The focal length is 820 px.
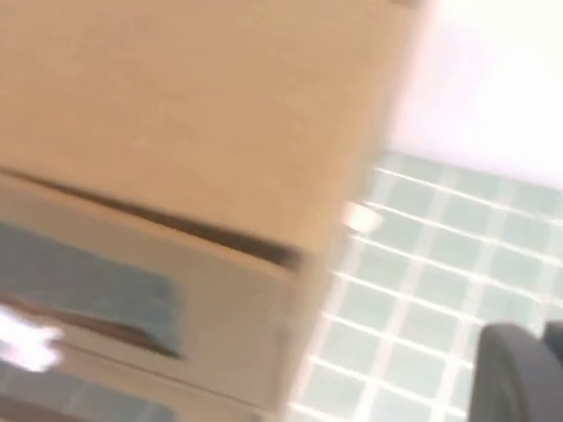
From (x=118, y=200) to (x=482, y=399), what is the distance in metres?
0.25

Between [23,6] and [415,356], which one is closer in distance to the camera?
[23,6]

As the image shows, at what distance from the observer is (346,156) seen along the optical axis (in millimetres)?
363

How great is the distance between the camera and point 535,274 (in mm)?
675

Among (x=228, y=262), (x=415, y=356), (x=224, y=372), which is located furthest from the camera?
(x=415, y=356)

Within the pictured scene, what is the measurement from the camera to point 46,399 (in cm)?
52.4

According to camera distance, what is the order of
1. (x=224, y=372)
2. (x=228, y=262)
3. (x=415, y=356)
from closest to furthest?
(x=228, y=262), (x=224, y=372), (x=415, y=356)

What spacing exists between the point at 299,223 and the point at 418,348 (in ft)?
1.05

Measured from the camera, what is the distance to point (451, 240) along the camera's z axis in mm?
694

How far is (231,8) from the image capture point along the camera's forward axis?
423 mm

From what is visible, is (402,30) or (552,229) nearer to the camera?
(402,30)

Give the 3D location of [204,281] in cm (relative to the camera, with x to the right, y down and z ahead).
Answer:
(-3.3, 3.0, 34.9)

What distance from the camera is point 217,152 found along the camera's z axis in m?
0.36

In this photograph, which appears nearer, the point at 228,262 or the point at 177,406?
the point at 228,262

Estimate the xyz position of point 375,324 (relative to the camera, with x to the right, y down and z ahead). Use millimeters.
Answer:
(72, 88, 635)

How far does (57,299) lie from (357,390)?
27.1cm

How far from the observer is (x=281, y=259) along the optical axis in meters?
0.34

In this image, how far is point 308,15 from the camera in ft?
1.39

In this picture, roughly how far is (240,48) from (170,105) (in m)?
0.05

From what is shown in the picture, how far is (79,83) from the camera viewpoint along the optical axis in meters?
0.38

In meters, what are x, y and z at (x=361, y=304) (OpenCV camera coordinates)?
(0.062, 0.074, 0.646)

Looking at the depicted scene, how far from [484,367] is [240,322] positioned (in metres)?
0.26

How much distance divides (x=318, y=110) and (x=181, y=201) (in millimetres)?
83
